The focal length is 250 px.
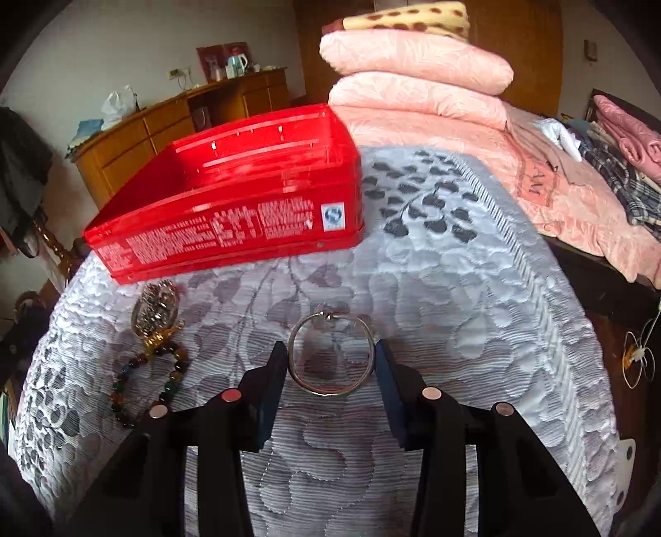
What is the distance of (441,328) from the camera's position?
138 mm

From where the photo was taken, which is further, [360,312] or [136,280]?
[136,280]

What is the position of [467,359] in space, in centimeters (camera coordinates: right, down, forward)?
(7.6, 4.4, 12.3)

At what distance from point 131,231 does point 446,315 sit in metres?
0.232

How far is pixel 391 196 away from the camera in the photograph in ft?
0.772

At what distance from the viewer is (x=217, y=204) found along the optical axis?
0.147 metres

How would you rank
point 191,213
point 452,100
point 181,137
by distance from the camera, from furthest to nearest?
point 181,137 → point 452,100 → point 191,213

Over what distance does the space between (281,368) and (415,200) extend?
20.0cm

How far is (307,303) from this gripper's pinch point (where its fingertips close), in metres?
0.041

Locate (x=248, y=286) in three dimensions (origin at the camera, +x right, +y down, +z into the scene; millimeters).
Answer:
(-58, 4, 174)

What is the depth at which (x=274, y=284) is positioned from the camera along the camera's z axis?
173 mm

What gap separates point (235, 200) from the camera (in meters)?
0.148

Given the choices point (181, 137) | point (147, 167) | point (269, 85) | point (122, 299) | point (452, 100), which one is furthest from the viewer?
point (269, 85)

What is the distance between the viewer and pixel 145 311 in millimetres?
156

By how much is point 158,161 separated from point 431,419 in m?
0.394

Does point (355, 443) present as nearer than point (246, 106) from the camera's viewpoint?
Yes

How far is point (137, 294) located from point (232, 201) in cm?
13.3

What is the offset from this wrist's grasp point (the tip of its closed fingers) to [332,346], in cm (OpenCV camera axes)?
(0.0, 0.0, 1.0)

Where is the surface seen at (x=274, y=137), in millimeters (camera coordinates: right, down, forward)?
(-81, -205, 314)

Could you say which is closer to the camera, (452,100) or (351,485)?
(351,485)

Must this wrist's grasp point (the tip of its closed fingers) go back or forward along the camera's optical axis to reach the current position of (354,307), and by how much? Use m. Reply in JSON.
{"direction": "forward", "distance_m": 0.025}

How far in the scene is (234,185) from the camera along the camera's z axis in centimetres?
13.9

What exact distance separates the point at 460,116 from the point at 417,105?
0.152 meters

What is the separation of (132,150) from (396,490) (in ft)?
5.758

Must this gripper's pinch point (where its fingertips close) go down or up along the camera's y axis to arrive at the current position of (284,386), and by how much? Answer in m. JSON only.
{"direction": "down", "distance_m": 0.019}

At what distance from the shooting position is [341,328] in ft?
0.480

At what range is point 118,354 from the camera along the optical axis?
0.458 feet
